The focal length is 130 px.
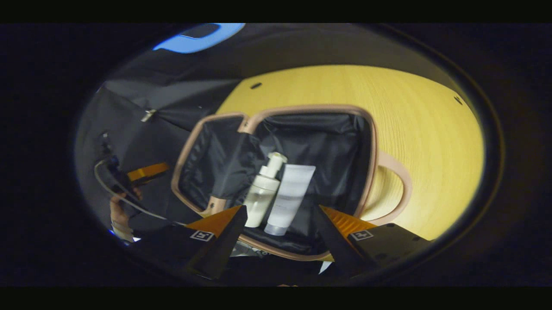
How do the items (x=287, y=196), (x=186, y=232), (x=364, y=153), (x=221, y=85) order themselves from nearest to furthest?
(x=186, y=232)
(x=364, y=153)
(x=287, y=196)
(x=221, y=85)

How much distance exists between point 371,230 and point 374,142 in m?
0.136

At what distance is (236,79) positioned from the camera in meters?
0.496

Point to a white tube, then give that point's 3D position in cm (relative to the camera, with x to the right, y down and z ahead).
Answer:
(291, 195), at (2.6, 6.0, 22.3)

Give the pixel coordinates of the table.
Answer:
(431, 129)

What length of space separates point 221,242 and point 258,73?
0.683m

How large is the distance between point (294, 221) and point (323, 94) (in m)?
0.353

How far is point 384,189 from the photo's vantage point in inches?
6.44

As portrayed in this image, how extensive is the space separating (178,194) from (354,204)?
41.3 centimetres

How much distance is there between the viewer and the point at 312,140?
247mm

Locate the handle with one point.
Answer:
(398,172)

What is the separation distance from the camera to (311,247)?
0.543ft

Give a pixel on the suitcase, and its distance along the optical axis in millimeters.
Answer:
(310, 107), 209 millimeters

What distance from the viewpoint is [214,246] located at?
6.1 cm

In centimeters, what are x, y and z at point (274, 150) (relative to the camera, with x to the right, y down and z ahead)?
(-0.3, -3.4, 27.3)

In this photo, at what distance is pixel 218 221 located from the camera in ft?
0.333

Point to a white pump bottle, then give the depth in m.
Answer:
[263, 191], 0.227 m

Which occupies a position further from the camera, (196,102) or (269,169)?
(196,102)

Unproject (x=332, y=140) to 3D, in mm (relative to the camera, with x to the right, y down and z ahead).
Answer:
(106, -54, 227)

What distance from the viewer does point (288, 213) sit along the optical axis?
0.216m

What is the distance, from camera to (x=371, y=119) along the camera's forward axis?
14.5 centimetres
